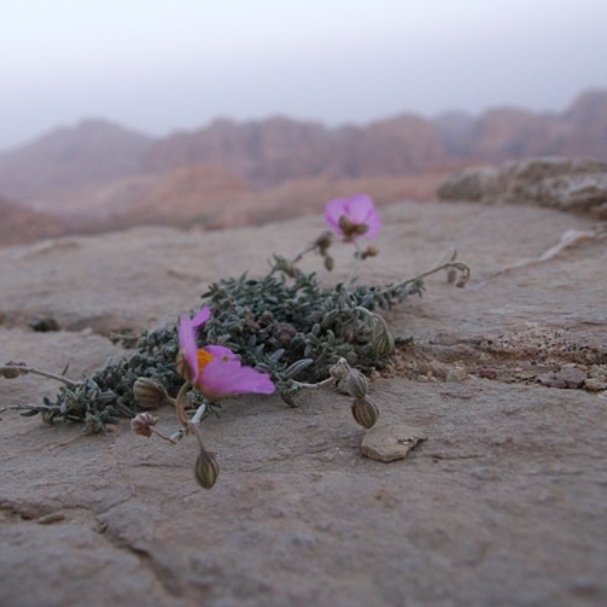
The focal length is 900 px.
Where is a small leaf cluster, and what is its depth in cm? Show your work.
Position in the image: (256, 334)
Edge pixels: (23, 405), (421, 292)
Apparent span = √((421 − 23)² + (405 − 292)²) = 414 px
Physical span ≈ 10.4 cm
Depth = focal length × physical span / apparent span = 900 × 10.4 / 414 = 22.6 cm
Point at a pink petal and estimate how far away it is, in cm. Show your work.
Position in the image: (232, 380)
Edge pixels: (199, 378), (273, 384)
Apparent span = √((273 − 199)² + (384 − 378)²) = 74 px
Physical span ≈ 1.4 cm
Depth = focal length × physical span / apparent span = 900 × 1.4 / 74 = 17.0 cm
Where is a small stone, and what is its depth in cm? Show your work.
Position in the image: (390, 442)
Edge pixels: (360, 447), (425, 437)
Apparent span = √((425 − 360)² + (447 − 437)²) = 66 px
Physical span ≈ 1.3 cm
Depth = focal length × physical span / apparent span = 900 × 1.3 / 66 = 17.7 cm
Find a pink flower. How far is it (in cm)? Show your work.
Position in the image: (216, 364)
Edge pixels: (178, 331), (273, 393)
Apparent span = √((273 − 178)² + (393 − 331)²) = 113 px
Physical span ≈ 2.1 cm
Depth = focal length × physical span / apparent span = 900 × 2.1 / 113 = 16.7 cm
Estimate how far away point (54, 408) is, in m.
0.218
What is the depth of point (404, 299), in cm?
25.8
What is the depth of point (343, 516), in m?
0.161
